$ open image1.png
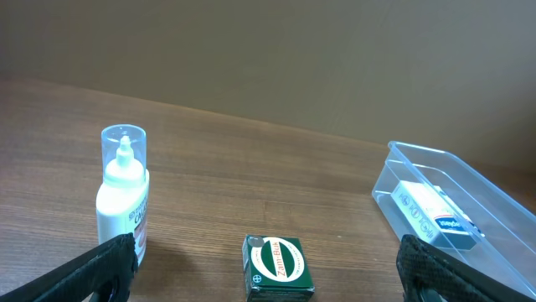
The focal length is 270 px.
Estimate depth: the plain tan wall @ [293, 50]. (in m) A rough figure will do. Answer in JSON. {"value_m": 0.55}
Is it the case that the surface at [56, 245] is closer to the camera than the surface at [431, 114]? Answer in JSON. {"value": true}
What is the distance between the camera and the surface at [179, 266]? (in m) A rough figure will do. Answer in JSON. {"value_m": 0.27}
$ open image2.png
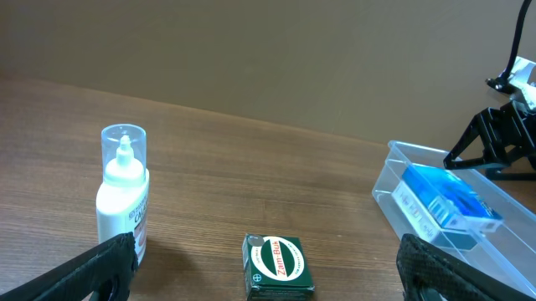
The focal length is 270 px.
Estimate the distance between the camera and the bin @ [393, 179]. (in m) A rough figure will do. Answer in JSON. {"value_m": 0.42}
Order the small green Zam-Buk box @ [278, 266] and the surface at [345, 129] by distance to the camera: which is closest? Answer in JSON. {"value": "small green Zam-Buk box @ [278, 266]"}
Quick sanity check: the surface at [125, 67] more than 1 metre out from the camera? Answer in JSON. {"value": false}
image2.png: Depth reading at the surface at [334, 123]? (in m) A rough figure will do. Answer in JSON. {"value_m": 0.65}
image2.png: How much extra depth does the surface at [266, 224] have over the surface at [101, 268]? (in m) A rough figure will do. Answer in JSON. {"value_m": 0.27}
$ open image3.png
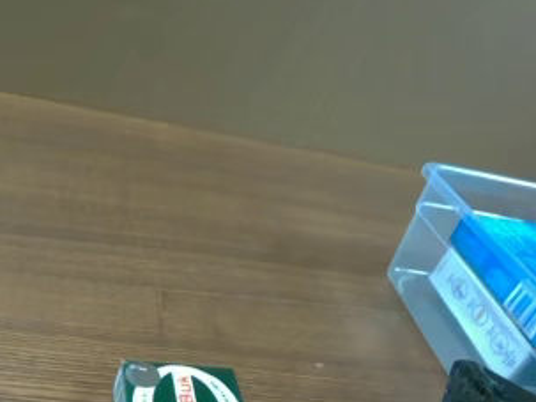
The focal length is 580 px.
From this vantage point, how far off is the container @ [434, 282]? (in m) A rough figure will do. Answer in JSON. {"value_m": 0.44}
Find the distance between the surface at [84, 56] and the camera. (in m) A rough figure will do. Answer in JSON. {"value_m": 0.56}
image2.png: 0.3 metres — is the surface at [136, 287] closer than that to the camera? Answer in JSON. {"value": true}
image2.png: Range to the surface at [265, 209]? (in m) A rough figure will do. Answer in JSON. {"value_m": 0.38}
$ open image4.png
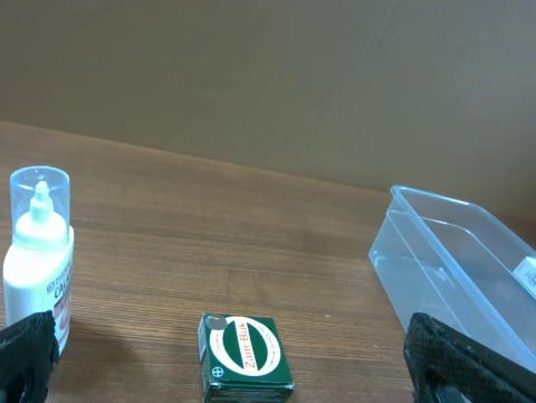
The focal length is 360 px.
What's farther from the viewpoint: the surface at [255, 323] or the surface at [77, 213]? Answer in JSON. {"value": "surface at [77, 213]"}
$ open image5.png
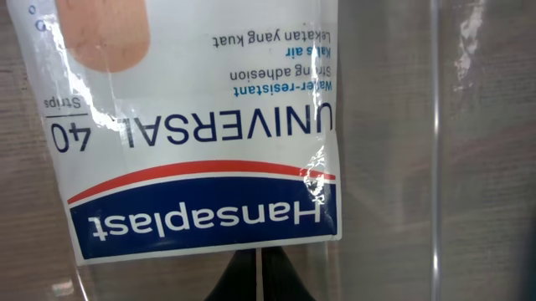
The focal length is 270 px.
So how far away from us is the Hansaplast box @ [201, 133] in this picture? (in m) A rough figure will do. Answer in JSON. {"value_m": 0.07}
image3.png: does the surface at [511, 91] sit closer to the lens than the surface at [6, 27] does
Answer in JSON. {"value": false}
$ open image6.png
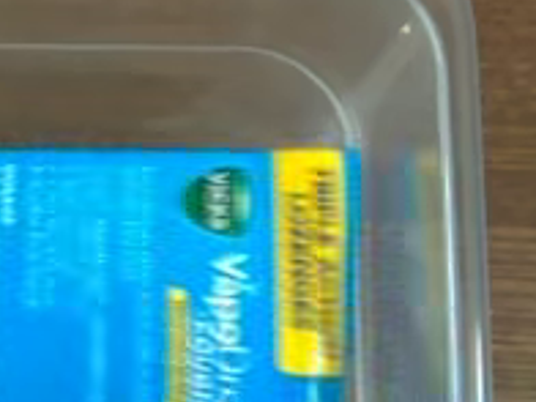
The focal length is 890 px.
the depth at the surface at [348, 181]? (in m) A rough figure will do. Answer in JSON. {"value_m": 0.14}
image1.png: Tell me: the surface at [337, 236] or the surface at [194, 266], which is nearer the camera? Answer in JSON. {"value": "surface at [194, 266]"}
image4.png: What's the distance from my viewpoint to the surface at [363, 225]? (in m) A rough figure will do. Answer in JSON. {"value_m": 0.57}
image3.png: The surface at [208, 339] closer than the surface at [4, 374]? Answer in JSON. {"value": false}
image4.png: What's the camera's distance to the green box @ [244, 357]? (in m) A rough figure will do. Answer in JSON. {"value_m": 0.26}
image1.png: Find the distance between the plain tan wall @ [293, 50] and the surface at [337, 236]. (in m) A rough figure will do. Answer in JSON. {"value_m": 0.37}
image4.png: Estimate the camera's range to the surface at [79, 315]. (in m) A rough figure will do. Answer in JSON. {"value_m": 0.28}
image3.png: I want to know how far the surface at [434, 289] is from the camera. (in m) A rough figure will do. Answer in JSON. {"value_m": 0.44}
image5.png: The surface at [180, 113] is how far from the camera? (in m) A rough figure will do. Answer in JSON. {"value_m": 0.07}
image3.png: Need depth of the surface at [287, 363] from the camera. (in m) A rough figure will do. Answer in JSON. {"value_m": 0.37}
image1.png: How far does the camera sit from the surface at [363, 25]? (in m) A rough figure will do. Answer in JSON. {"value_m": 0.54}
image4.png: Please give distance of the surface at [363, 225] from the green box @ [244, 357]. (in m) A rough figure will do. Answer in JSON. {"value_m": 0.36}
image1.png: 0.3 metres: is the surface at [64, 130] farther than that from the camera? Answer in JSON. {"value": true}
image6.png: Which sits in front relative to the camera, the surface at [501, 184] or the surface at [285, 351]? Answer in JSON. {"value": "surface at [285, 351]"}
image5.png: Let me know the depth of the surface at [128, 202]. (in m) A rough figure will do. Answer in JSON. {"value_m": 0.07}
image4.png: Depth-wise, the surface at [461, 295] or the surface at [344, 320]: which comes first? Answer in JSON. {"value": "surface at [461, 295]"}
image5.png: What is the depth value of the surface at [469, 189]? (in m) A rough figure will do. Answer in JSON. {"value_m": 0.13}
